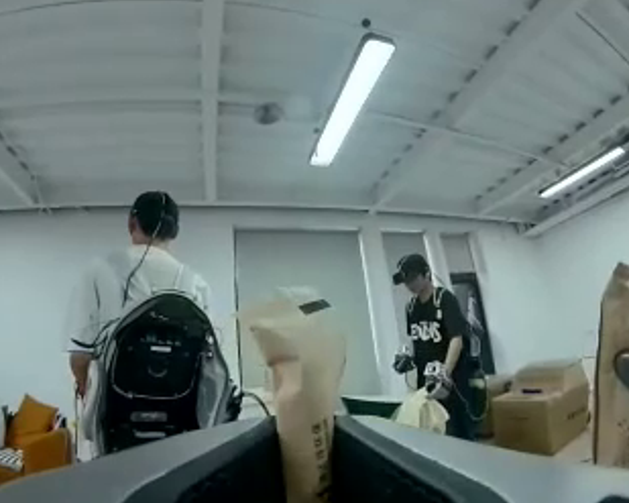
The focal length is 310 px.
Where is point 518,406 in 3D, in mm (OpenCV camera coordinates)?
(1705, 1277, 2107)

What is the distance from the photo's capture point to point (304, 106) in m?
1.876

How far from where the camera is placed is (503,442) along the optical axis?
216.6cm

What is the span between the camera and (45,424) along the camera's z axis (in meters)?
1.927

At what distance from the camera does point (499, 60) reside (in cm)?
178.7

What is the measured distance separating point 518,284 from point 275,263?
3.662 meters

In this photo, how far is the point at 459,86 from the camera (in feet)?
6.994

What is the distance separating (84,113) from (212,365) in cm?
226.6

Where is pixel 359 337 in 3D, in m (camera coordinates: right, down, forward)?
(0.509, 0.971, 3.371)

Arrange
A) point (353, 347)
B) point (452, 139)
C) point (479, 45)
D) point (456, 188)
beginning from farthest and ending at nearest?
1. point (456, 188)
2. point (353, 347)
3. point (452, 139)
4. point (479, 45)

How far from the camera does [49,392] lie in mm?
2100

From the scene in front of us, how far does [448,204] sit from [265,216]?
2464mm

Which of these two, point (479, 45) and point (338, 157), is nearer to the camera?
point (479, 45)

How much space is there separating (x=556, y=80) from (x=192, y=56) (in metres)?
2.815

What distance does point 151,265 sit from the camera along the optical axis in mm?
890

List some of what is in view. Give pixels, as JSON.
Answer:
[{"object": "tan paper packet", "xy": [300, 414]}]

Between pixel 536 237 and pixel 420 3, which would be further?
pixel 536 237

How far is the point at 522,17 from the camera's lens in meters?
1.505
